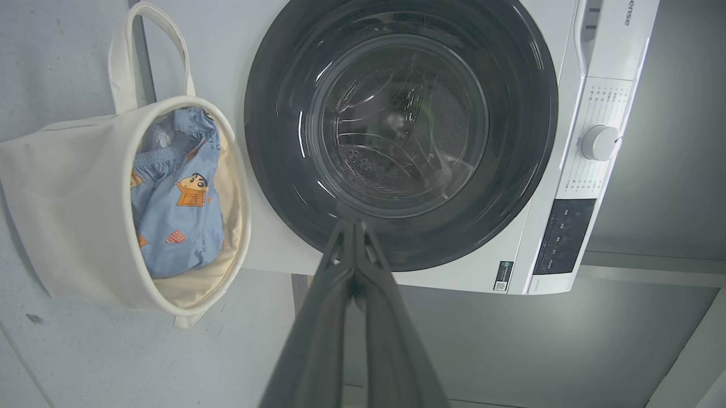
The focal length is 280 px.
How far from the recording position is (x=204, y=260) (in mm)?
483

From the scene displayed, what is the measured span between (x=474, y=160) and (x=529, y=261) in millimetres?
239

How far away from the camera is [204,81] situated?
1.629 feet

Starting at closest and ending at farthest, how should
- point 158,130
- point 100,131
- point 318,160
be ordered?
1. point 100,131
2. point 158,130
3. point 318,160

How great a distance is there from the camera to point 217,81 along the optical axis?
49.4cm

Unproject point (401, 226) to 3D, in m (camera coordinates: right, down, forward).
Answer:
(0.075, 0.020, 0.558)

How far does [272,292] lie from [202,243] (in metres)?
0.893

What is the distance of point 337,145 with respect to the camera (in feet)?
1.774

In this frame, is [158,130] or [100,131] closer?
[100,131]

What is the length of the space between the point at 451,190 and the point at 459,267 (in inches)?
6.47

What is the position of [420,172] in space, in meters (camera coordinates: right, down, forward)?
(0.110, -0.086, 0.538)

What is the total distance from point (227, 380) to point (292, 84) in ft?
3.312

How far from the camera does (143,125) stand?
29.5 cm

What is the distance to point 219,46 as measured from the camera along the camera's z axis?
474 mm

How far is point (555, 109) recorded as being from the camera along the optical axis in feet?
1.384

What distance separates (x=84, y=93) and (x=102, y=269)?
0.341m

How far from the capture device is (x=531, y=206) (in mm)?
515

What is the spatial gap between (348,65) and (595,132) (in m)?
0.439

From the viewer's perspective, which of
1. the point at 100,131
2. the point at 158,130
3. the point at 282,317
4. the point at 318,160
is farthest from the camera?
the point at 282,317

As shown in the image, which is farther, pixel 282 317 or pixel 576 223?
pixel 282 317

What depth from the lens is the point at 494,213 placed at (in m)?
0.495

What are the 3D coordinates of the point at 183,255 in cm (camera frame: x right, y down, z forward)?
(-29.1, 6.2, 43.7)
